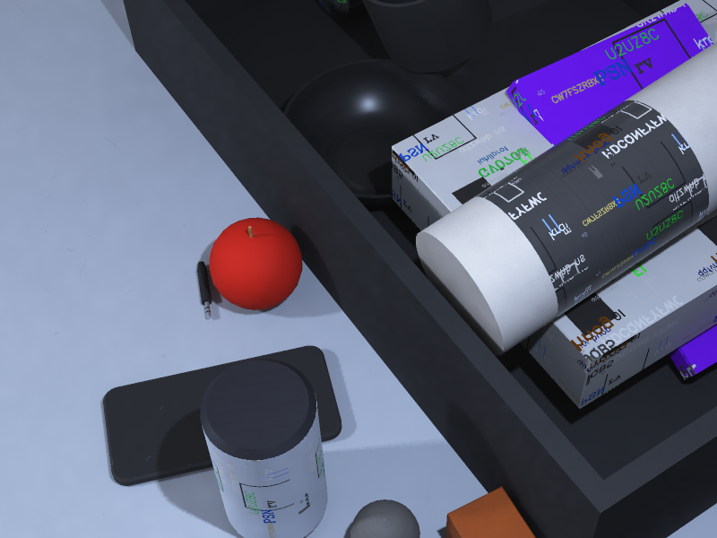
Now find how far the can seen at (x=266, y=448) is from the plug seen at (x=204, y=287). Reply in plain English.
=> Going straight from the plug seen at (x=204, y=287) to the can seen at (x=266, y=448) covers 23.7 cm.
Find the real distance, not the image one, between the bowl seen at (x=369, y=118) and pixel (x=352, y=493). Reply in plain English.
=> The bowl seen at (x=369, y=118) and pixel (x=352, y=493) sit about 33.0 cm from each other.
Is the bowl seen at (x=369, y=118) more in the foreground than pixel (x=336, y=429)? Yes or no?
=> no
Now find how far pixel (x=201, y=315) is from pixel (x=336, y=429). Reply in plain English.
=> Pixel (x=336, y=429) and pixel (x=201, y=315) sit about 14.2 cm from each other.
The can seen at (x=266, y=448) is how far from the camera? Reply in plain English.
=> The z-distance from the camera to the can seen at (x=266, y=448) is 63.8 cm.
